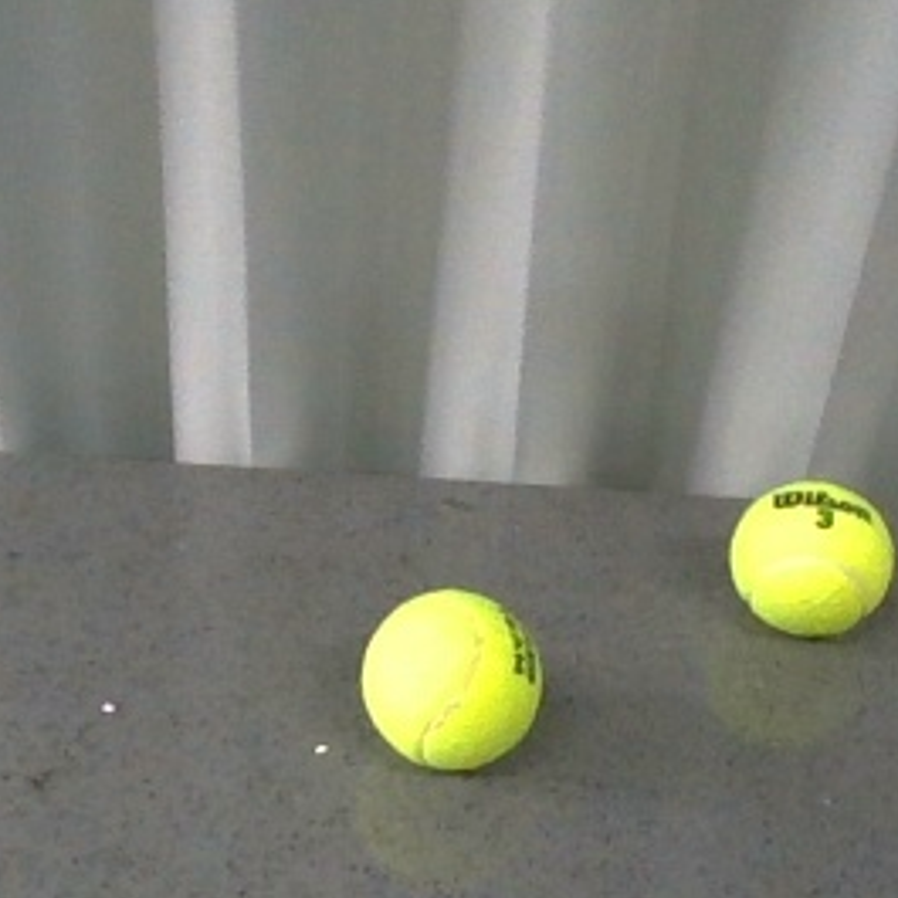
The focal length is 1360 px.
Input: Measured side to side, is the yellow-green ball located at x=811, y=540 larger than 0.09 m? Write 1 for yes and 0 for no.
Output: 0
